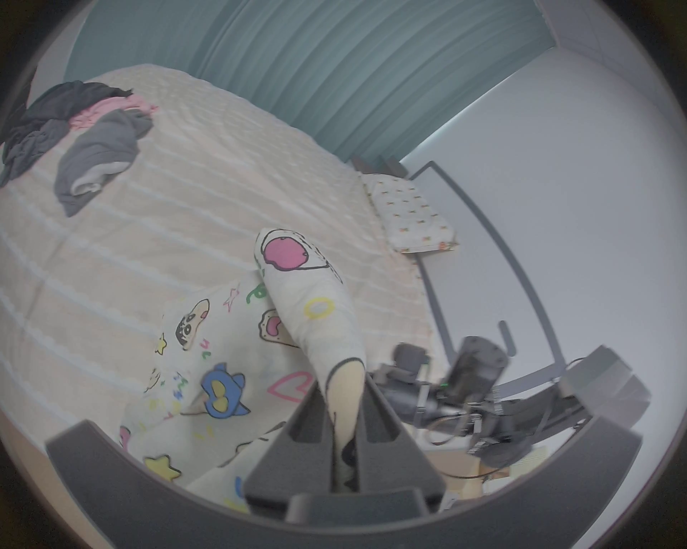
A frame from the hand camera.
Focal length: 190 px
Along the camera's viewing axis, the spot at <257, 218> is 0.395 m out.
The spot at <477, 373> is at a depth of 0.146 m.
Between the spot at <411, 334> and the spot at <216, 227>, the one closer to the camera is the spot at <216, 227>.
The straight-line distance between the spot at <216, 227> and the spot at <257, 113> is 0.858 m.
